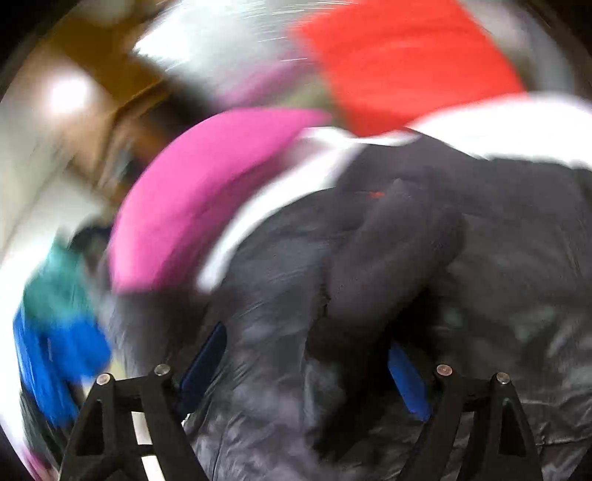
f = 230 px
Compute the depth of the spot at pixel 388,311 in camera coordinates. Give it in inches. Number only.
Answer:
3.9
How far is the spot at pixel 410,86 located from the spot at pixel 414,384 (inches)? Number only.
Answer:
14.4
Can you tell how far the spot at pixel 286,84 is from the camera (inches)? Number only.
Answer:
16.9
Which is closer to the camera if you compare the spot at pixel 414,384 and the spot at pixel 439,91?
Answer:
spot at pixel 414,384
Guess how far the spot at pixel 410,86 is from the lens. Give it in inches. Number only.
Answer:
9.2
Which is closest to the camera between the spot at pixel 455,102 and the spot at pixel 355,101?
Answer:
spot at pixel 455,102
